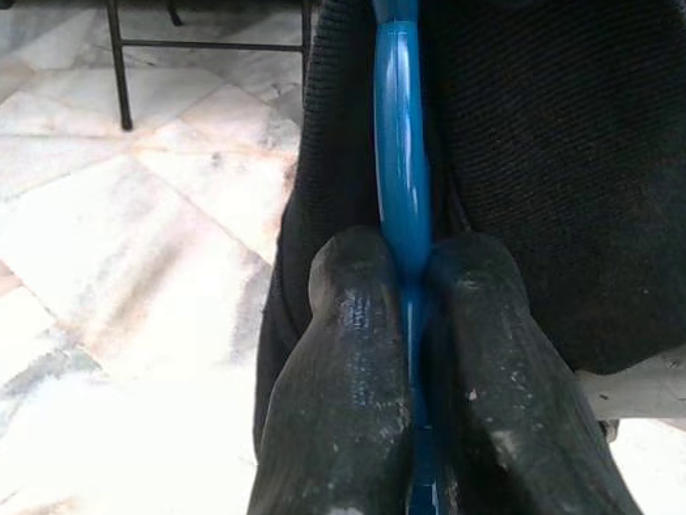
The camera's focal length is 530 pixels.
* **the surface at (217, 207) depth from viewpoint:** 1.023 metres
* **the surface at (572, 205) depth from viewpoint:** 0.106 metres
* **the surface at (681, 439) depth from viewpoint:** 0.841 metres
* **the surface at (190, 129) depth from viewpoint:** 1.140 metres
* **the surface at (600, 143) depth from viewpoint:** 0.099 metres
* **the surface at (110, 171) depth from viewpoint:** 1.073 metres
